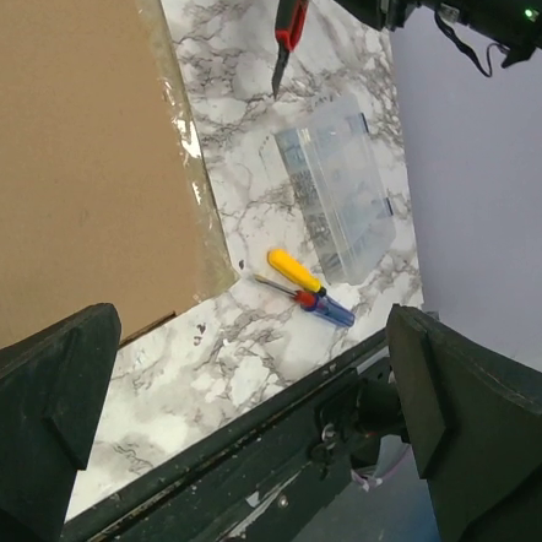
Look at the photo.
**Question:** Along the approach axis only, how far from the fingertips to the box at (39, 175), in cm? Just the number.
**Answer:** 11.3

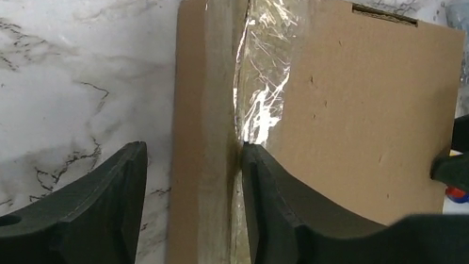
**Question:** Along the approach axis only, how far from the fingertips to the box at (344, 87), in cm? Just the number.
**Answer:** 4.4

